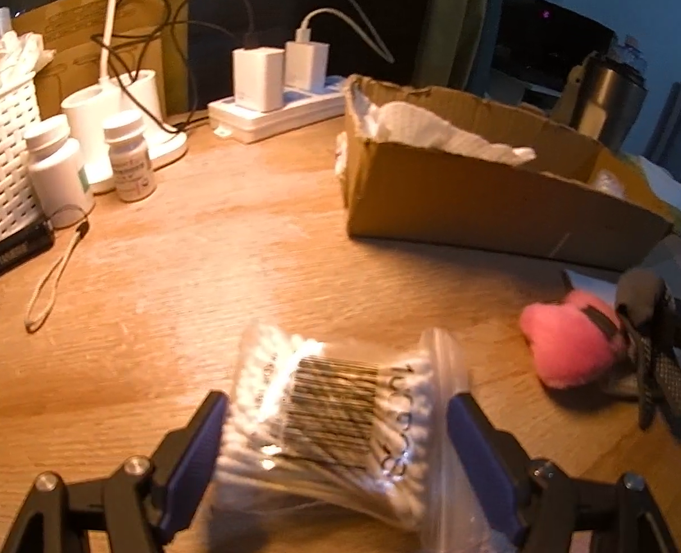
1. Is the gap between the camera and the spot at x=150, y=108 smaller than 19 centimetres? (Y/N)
N
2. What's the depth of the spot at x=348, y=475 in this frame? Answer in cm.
9.0 centimetres
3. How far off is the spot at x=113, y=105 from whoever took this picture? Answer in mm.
214 millimetres
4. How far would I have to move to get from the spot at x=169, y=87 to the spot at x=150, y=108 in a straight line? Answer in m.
0.149 metres
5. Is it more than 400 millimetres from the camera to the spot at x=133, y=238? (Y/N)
N
